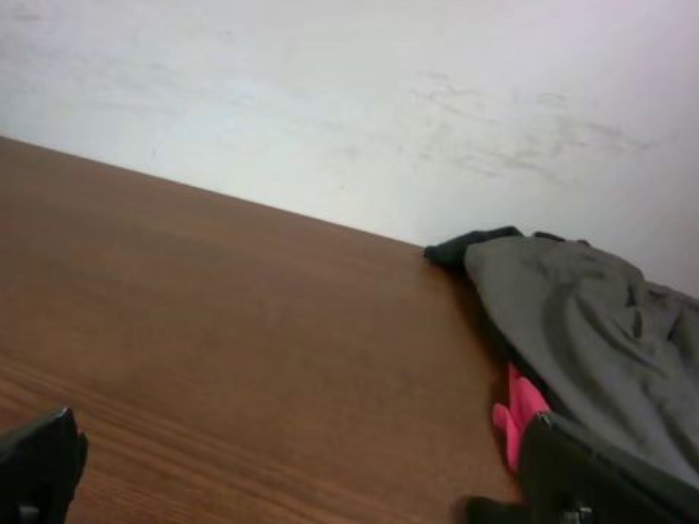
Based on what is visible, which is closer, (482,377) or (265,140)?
(482,377)

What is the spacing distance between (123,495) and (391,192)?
0.459m

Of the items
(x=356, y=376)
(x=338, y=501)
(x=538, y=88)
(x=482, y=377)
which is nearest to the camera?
(x=338, y=501)

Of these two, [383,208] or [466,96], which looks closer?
[466,96]

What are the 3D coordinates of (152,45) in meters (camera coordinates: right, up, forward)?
(-0.247, 0.271, 0.566)

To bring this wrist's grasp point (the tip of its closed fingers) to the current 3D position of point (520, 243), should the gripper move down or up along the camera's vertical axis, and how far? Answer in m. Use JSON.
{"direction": "up", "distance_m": 0.055}

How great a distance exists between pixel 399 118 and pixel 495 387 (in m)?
0.325

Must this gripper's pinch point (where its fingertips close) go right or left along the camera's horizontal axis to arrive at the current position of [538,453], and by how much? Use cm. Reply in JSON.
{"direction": "right", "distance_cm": 4.6}

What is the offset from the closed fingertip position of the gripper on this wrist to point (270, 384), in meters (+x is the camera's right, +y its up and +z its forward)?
(-0.049, -0.057, 0.253)

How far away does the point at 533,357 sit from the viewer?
0.405 metres

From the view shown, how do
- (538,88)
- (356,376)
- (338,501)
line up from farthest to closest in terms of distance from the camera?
(538,88)
(356,376)
(338,501)

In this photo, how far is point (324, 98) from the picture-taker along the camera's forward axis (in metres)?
0.569

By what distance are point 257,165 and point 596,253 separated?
425 mm

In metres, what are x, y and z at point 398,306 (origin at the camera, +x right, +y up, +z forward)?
(0.048, -0.045, 0.491)

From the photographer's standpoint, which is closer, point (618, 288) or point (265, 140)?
point (618, 288)

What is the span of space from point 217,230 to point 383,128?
234 mm

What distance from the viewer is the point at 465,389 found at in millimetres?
399

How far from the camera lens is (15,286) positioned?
0.369m

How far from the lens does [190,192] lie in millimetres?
618

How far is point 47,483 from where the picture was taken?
78 millimetres

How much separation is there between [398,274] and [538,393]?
21.5 cm

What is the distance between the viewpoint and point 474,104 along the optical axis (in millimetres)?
553

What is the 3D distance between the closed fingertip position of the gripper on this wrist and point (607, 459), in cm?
5.3

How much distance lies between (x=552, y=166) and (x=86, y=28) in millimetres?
598

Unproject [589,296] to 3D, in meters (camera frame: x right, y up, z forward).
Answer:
(0.224, -0.032, 0.470)

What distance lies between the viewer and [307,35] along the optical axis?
54.1cm

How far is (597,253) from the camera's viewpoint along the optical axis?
22.69 inches
